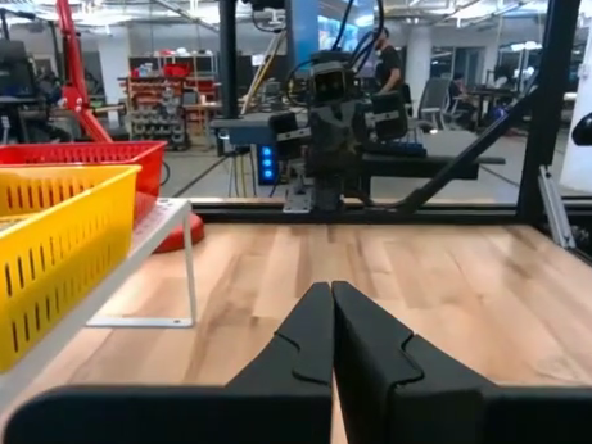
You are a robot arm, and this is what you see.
From the camera's viewpoint, the closer of point (384, 241) and point (208, 60) is point (384, 241).
Taking depth into account, point (515, 51) and point (366, 407) are 508 cm apart.
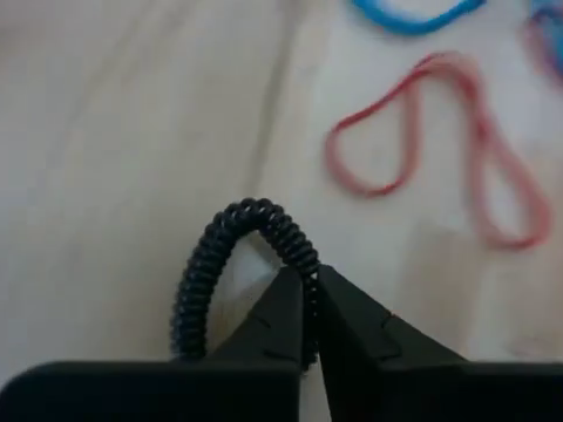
From the camera's viewpoint, the closer of point (545, 53) and point (176, 94) is point (176, 94).
Taking depth into account, point (545, 53) and point (215, 191) are 16 cm apart.
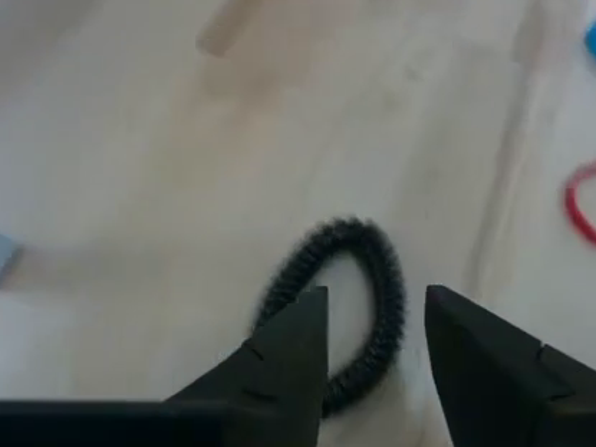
From the camera's viewpoint, the closer of point (259, 114) and point (298, 334) is point (298, 334).
Taking depth into account, point (298, 334) and point (491, 210) are 10 cm apart.
